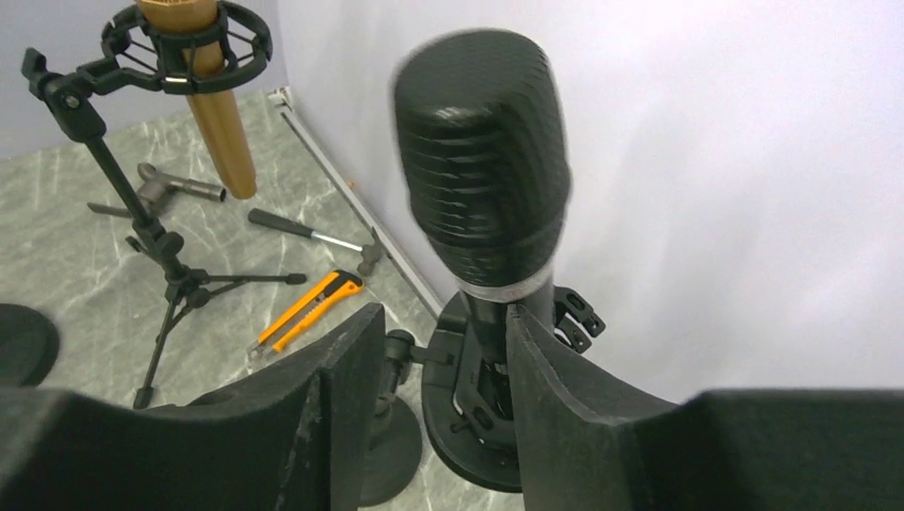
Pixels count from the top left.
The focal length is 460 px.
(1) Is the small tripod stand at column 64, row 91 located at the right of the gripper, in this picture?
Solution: No
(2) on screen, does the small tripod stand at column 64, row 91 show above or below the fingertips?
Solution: Above
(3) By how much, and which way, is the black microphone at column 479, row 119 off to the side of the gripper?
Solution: Right 10 mm
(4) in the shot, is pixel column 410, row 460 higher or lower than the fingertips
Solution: Lower
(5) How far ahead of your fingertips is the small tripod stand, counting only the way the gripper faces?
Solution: About 152 mm
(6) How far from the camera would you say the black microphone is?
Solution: About 98 mm
